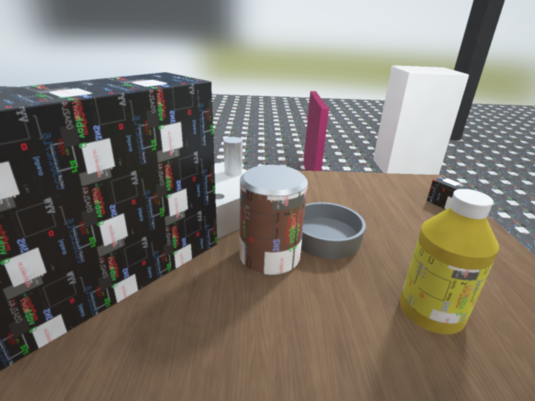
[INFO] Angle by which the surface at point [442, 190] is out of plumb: 0 deg
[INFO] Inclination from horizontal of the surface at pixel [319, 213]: 86 deg
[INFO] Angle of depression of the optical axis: 28 deg
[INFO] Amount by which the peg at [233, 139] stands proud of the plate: 53 millimeters
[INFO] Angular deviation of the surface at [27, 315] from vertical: 0 deg
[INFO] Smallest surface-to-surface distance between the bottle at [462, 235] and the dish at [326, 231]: 76 millimeters
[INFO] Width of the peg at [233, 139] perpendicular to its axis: 27 millimeters
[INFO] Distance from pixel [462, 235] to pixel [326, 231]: 200 millimeters
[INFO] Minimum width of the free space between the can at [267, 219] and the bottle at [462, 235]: 118 millimeters
